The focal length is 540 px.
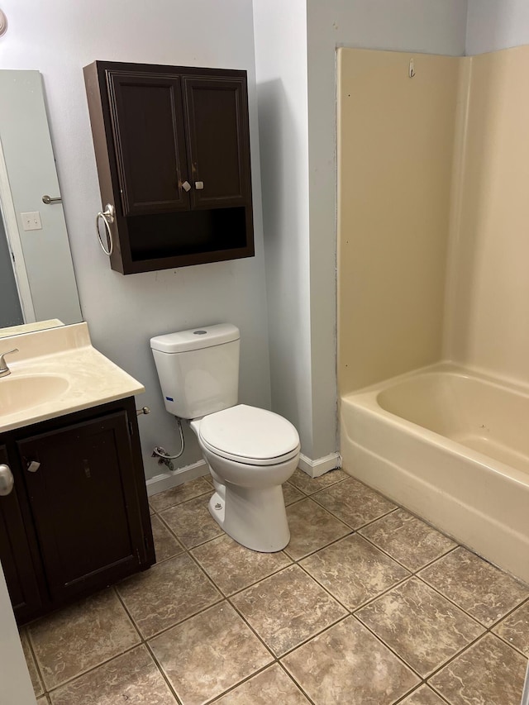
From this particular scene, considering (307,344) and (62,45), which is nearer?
(62,45)

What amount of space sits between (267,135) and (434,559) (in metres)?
1.90

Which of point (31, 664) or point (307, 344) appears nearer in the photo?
point (31, 664)

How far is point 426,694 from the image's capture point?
153cm

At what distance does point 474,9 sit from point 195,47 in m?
1.28

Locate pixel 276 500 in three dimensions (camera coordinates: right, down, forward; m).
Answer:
(0.05, 0.58, 2.12)

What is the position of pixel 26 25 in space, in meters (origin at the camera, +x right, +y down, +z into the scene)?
(-0.82, -1.12, 1.85)

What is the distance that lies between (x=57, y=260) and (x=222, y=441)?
941mm

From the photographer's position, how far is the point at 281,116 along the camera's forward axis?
7.52ft

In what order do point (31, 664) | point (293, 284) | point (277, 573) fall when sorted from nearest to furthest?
point (31, 664), point (277, 573), point (293, 284)

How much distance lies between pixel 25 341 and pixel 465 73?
7.39ft

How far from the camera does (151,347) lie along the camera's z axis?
92.3 inches

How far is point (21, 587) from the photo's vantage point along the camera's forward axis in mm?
1701

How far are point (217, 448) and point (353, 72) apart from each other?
1.59 m

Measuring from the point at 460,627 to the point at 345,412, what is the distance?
107 centimetres

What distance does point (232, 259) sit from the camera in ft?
7.66

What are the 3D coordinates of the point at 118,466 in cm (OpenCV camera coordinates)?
(-49, 38, 179)

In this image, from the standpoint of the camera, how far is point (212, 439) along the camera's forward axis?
2.10 metres

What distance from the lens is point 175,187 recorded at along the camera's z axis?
2.07 meters

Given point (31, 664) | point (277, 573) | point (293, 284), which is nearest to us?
point (31, 664)

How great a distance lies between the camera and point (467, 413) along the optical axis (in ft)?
9.00

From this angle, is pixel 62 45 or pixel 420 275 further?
pixel 420 275

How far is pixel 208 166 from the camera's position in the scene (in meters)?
2.13
